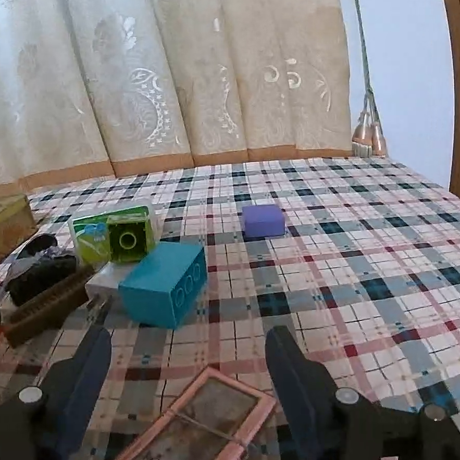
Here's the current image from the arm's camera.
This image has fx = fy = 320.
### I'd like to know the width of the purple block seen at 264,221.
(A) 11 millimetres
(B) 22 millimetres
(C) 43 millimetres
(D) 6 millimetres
C

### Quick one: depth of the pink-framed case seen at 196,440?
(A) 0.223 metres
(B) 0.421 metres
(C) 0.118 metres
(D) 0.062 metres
C

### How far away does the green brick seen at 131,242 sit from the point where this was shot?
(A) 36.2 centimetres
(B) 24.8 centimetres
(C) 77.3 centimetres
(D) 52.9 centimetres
B

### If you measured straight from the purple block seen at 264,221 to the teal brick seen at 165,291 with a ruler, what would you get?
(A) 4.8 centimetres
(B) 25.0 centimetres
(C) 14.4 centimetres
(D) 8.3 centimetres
C

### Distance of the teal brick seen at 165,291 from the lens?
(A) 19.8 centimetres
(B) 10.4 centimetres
A

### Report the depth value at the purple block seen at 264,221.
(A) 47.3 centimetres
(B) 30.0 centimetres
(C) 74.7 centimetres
B

